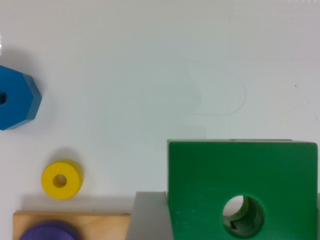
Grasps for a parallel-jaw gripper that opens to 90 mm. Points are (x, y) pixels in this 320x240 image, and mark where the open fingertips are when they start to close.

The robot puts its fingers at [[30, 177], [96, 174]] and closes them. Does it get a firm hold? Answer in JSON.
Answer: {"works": true}

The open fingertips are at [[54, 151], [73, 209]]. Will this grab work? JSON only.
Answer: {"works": false, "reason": "blocked"}

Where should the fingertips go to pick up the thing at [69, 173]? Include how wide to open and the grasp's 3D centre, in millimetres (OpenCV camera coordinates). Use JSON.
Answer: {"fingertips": [[47, 155], [81, 199]], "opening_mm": 69, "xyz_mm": [-118, 72, 379]}

